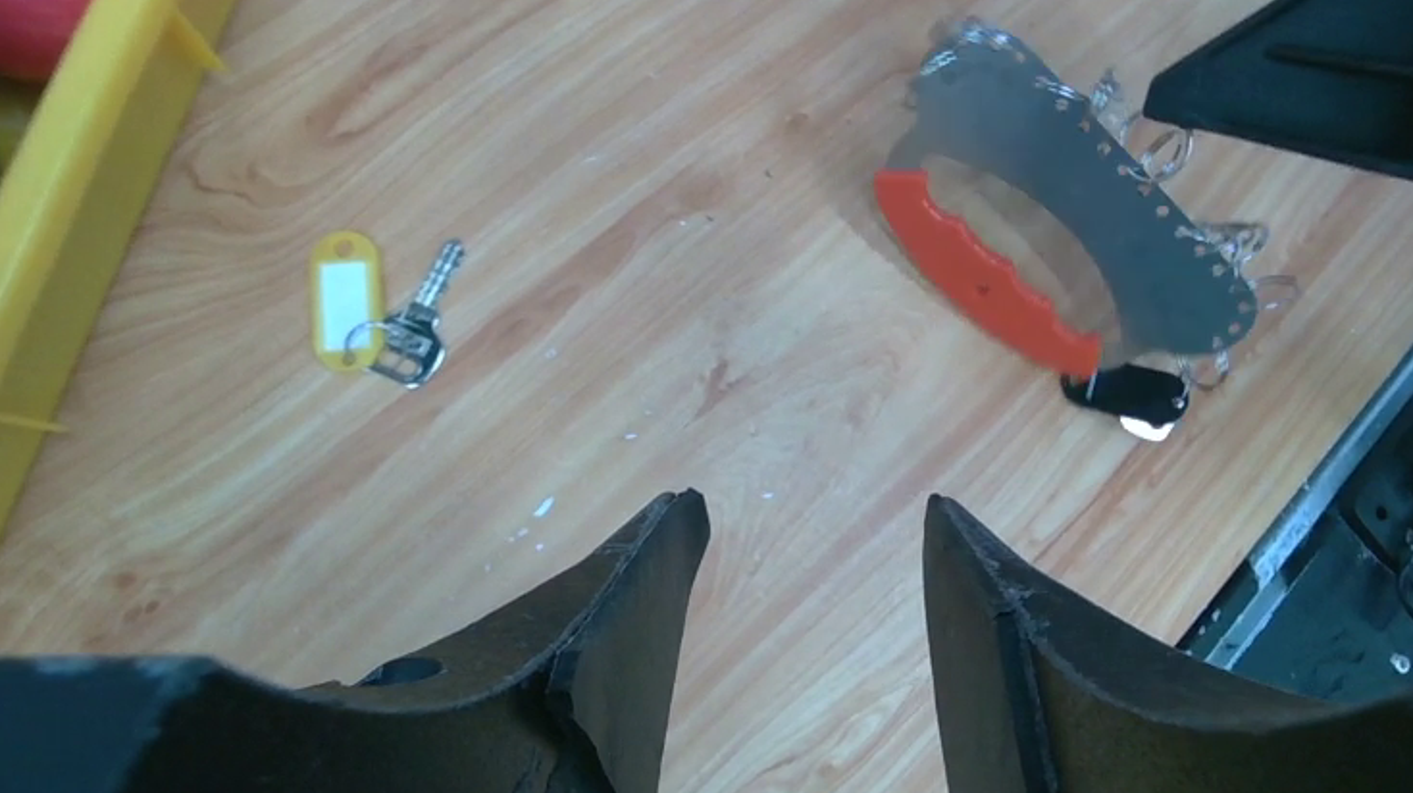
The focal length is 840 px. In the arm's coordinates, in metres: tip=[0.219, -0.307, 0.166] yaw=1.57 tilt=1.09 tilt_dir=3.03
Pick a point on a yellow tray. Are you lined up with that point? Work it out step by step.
Yellow tray: at (99, 197)
Where the gripper would land if lowered straight down: (711, 540)
Offset right in the picture: about -0.185 m
Offset up in the picture: about 0.093 m
Picture right, in the arm's axes = (cos(yaw), sin(yaw)) = (cos(1.57), sin(1.57)) = (0.001, 1.000)
Picture up, in the arm's axes = (-sin(yaw), cos(yaw)) = (-1.000, 0.001)
Move = offset right * picture right + offset up * picture up = -0.185 * (0.001, 1.000) + 0.093 * (-1.000, 0.001) = (-0.093, -0.185) m
New position = tip + move = (0.219, -0.307) + (-0.093, -0.185) = (0.126, -0.492) m
Distance to move = sqrt((-0.093)^2 + (-0.185)^2) = 0.207 m
Lined up (within 0.02 m)? 0.207 >= 0.02, so no
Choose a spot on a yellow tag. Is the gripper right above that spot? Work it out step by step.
Yellow tag: at (341, 295)
Where the gripper would land if lowered straight down: (711, 540)
Offset right in the picture: about -0.128 m
Offset up in the picture: about 0.078 m
Picture right, in the arm's axes = (cos(yaw), sin(yaw)) = (cos(1.57), sin(1.57)) = (0.001, 1.000)
Picture up, in the arm's axes = (-sin(yaw), cos(yaw)) = (-1.000, 0.001)
Move = offset right * picture right + offset up * picture up = -0.128 * (0.001, 1.000) + 0.078 * (-1.000, 0.001) = (-0.078, -0.128) m
New position = tip + move = (0.219, -0.307) + (-0.078, -0.128) = (0.141, -0.435) m
Distance to move = sqrt((-0.078)^2 + (-0.128)^2) = 0.150 m
Lined up (within 0.02 m)? 0.150 >= 0.02, so no
